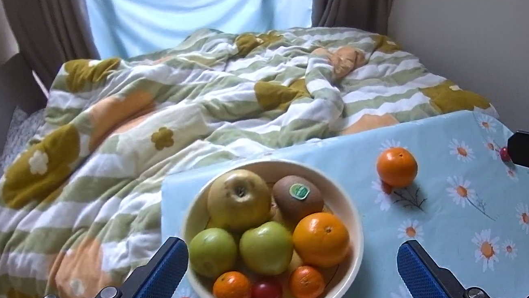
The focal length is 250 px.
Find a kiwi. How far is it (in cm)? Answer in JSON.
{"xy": [296, 197], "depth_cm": 27.4}
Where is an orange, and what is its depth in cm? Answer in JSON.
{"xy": [321, 238], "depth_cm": 23.0}
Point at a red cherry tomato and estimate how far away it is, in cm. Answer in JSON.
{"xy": [267, 291], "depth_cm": 21.7}
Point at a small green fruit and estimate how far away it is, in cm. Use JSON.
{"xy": [213, 247], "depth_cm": 22.4}
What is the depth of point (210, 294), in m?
0.215
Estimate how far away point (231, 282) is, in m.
0.204
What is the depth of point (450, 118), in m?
0.443
